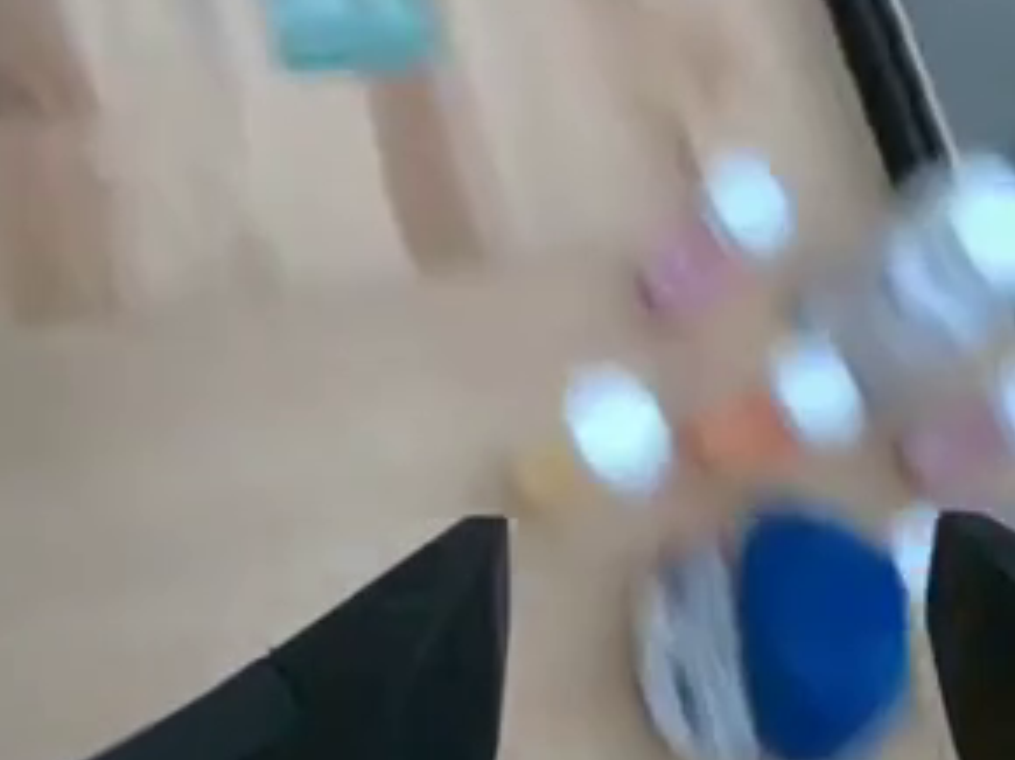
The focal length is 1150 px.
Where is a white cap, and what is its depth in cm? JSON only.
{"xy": [614, 415], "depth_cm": 29.9}
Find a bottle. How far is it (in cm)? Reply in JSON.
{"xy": [736, 229], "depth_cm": 33.3}
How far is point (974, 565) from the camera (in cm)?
9.4
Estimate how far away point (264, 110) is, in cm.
40.2
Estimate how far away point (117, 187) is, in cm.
37.3
